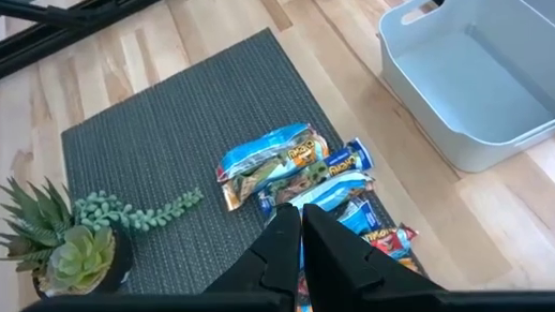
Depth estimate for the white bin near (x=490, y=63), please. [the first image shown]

16.8 inches

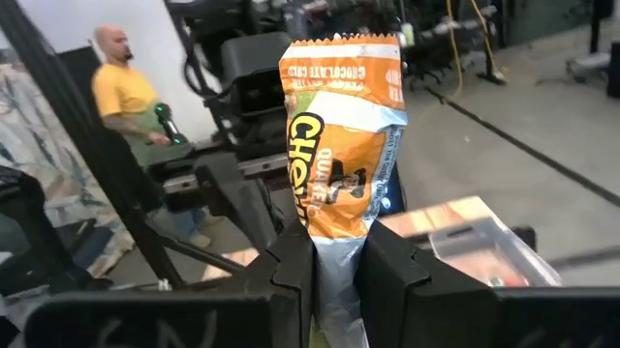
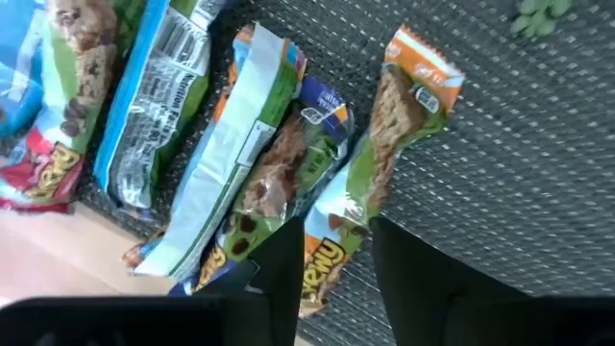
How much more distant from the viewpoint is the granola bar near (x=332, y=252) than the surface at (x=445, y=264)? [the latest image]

2.6 inches

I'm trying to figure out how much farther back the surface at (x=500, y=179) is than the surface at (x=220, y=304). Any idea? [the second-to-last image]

89.0 inches

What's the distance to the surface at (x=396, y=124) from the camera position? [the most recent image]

4.7 inches

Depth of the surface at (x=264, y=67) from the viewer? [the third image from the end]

19.9 inches

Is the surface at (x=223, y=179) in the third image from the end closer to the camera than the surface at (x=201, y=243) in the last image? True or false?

false

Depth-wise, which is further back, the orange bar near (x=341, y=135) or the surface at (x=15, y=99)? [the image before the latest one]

the surface at (x=15, y=99)

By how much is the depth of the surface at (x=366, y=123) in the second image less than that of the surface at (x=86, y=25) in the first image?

20.7 inches

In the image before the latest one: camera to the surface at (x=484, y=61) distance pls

190.8 inches

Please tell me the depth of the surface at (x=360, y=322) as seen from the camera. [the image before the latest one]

3.7 inches

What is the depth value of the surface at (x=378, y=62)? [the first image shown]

18.4 inches

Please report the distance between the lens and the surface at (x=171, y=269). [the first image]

15.5 inches

